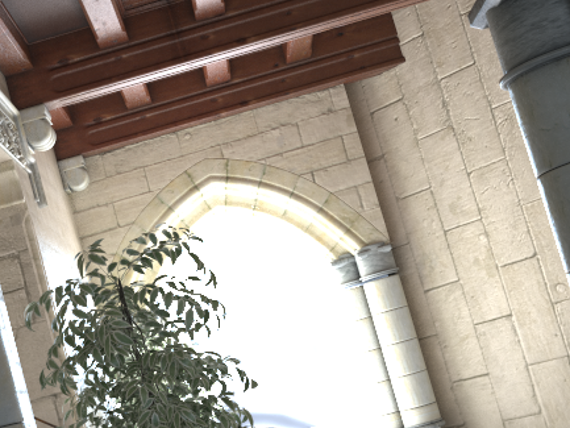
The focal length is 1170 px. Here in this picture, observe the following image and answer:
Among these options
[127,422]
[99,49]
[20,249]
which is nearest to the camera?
[127,422]

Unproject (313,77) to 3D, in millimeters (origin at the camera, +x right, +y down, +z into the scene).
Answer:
(197, -965, 8395)

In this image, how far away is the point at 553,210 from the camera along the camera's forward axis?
2748 mm

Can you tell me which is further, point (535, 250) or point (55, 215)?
point (535, 250)

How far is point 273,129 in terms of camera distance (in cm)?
846

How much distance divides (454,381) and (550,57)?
19.3 ft

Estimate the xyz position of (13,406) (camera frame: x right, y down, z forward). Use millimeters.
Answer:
(-628, 446, 2642)

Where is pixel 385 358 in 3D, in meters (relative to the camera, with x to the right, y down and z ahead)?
(0.70, 1.03, 8.31)

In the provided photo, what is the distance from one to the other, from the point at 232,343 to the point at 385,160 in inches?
95.2

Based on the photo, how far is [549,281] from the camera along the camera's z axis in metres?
7.81

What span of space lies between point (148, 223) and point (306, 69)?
156 cm

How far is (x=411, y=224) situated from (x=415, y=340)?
84cm

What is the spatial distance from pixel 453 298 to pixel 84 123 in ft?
9.46

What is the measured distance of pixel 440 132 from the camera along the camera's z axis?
8.27m

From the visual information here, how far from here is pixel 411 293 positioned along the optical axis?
28.0 feet

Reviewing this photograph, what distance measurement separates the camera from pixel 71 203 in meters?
8.35

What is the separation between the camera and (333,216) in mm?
8391

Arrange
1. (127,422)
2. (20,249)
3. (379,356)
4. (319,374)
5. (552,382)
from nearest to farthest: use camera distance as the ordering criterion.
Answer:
(127,422), (20,249), (552,382), (379,356), (319,374)

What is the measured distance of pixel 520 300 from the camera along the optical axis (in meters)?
7.96

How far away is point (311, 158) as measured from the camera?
8.43m

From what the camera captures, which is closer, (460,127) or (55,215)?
(55,215)

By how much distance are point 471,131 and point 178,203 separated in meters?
2.09

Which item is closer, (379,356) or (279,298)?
(379,356)
